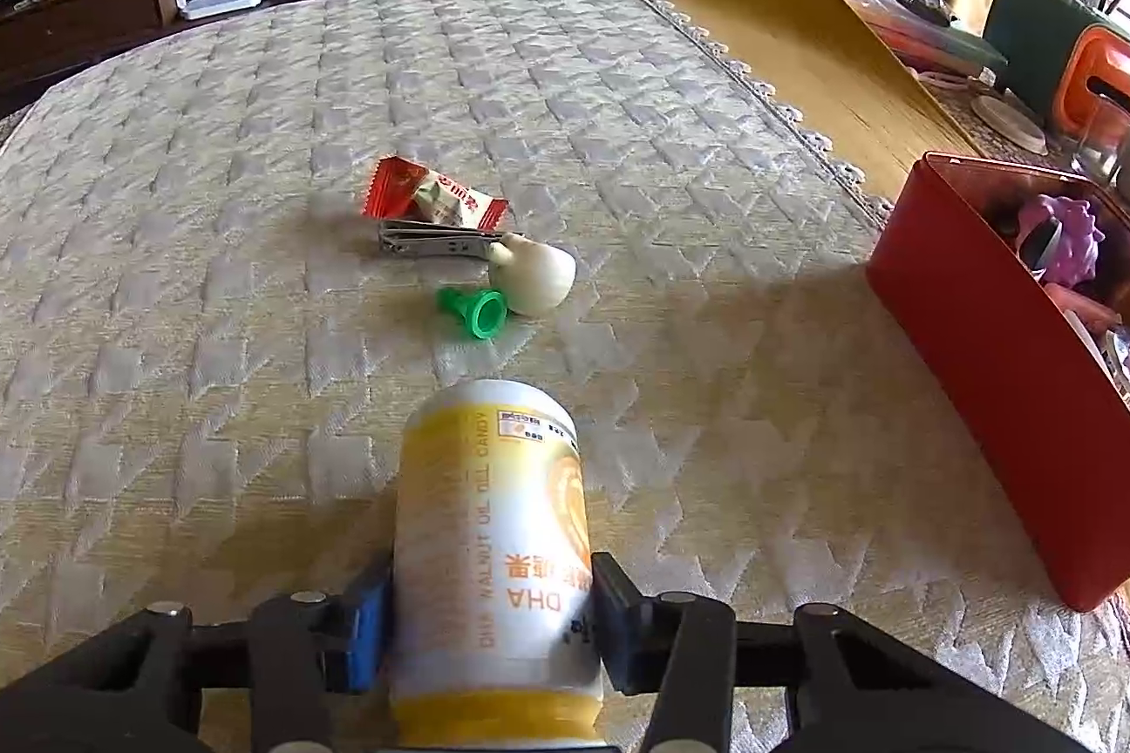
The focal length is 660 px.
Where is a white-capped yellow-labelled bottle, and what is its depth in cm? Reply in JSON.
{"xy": [497, 661], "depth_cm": 11.0}
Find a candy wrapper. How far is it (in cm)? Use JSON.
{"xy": [405, 189], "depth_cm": 24.9}
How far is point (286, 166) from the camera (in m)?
0.298
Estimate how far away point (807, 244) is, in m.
0.267
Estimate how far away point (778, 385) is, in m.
0.215
